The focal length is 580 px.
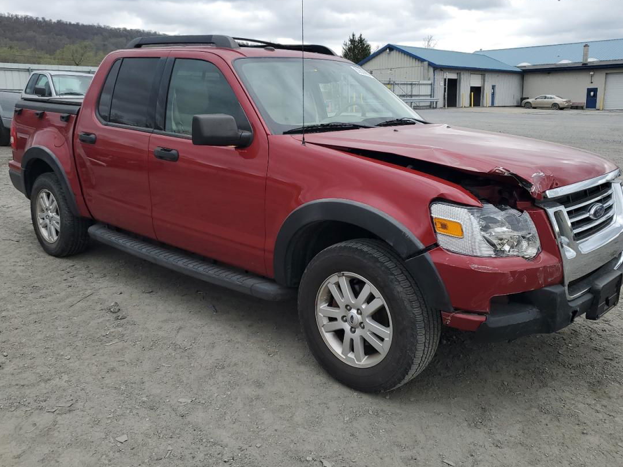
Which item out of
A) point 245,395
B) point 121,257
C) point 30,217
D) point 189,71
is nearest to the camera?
point 245,395

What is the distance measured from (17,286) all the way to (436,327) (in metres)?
3.68

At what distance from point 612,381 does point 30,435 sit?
319 cm

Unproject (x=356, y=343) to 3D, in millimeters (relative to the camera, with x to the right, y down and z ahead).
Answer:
(247, 608, 3222)

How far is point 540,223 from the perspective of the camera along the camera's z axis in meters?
2.89

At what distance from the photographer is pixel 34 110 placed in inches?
221

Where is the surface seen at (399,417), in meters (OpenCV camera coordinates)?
(0.46, 0.97, 3.08)

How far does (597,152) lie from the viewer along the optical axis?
1278 centimetres

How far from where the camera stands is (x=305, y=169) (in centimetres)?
335

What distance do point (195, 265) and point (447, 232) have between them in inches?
76.4

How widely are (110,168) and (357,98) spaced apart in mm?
2048

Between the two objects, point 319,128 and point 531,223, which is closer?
point 531,223

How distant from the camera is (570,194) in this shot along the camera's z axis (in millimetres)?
3028

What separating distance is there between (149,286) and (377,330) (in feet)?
8.33

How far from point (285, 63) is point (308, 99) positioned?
1.15ft

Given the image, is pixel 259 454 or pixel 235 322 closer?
pixel 259 454

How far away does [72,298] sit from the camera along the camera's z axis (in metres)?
4.66

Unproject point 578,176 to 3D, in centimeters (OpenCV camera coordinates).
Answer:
(144, -31, 311)

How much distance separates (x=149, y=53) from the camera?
177 inches

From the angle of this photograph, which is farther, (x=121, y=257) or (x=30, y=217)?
(x=30, y=217)

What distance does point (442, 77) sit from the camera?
46.1m

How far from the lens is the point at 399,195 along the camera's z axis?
117 inches

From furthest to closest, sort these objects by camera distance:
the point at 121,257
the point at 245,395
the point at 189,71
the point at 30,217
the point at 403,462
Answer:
the point at 30,217 → the point at 121,257 → the point at 189,71 → the point at 245,395 → the point at 403,462
